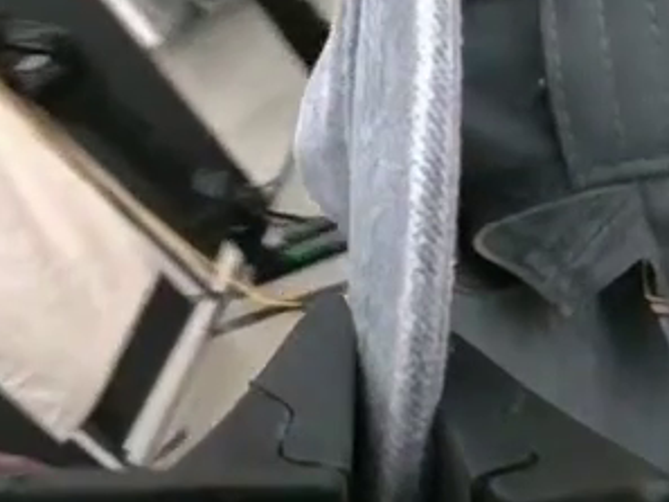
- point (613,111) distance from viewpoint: 10.4cm
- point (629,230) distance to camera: 10.9cm
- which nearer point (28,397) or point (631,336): point (631,336)
